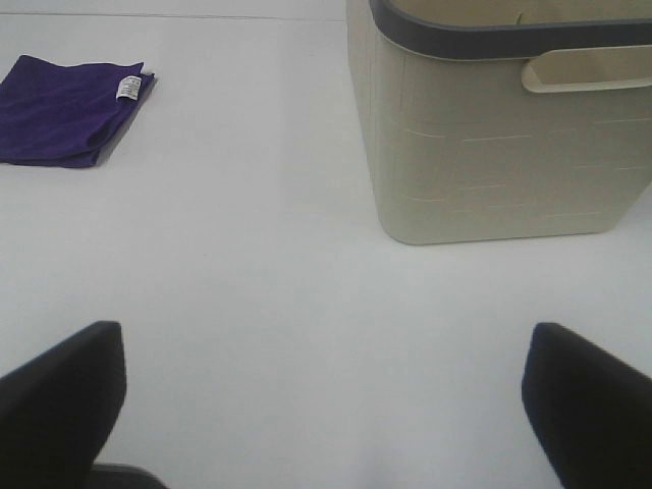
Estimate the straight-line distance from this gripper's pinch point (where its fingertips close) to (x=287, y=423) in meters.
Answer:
0.252

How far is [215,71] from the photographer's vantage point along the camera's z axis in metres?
0.613

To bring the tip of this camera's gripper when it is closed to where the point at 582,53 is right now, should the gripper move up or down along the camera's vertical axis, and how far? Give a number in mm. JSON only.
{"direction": "up", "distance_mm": 133}

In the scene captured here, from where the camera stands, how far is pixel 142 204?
47.4cm

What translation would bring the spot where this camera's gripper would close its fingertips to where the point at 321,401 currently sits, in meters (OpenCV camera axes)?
(-0.004, 0.092, 0.238)

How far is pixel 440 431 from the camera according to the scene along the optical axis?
1.141 ft

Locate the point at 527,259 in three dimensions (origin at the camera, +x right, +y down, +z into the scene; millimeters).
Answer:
(174, 28, 444)

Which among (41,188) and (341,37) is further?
(341,37)

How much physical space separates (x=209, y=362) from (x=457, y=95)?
25.3 centimetres

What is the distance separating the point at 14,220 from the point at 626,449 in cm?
49.6

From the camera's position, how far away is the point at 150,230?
1.489 ft

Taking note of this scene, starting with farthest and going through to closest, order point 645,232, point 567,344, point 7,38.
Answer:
point 7,38 > point 645,232 > point 567,344

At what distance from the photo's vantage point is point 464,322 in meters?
0.402

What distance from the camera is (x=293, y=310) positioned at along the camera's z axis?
0.405 metres

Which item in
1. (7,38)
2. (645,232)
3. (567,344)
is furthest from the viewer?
(7,38)

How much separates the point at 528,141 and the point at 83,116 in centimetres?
43.5

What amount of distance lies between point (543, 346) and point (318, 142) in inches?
17.38

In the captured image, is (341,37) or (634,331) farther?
(341,37)

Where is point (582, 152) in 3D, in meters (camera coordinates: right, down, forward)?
(0.183, -0.053, 0.368)

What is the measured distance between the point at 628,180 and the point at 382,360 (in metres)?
0.237

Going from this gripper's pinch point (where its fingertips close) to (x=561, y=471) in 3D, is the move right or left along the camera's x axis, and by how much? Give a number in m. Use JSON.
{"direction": "right", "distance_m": 0.049}

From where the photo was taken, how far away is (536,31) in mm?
281

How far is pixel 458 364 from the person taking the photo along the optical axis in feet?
1.246

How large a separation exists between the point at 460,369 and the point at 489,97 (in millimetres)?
194

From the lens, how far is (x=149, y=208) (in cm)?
47.1

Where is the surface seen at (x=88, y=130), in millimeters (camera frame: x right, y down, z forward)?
(-238, -96, 513)
